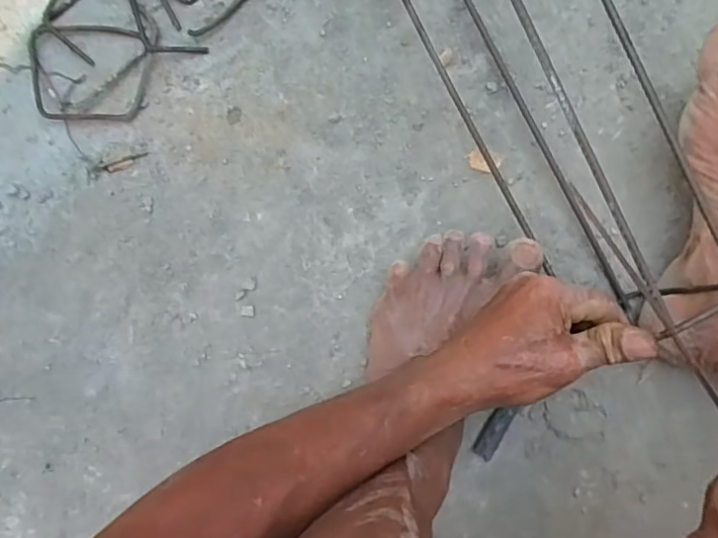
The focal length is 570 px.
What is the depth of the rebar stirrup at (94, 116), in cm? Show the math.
Opposite edges: (31, 72), (150, 72)
True size ≈ 9.6 cm
Size in pixels = 150 − 31 = 119 px
Depth = focal length × true size / size in pixels = 570 × 9.6 / 119 = 46.0 cm
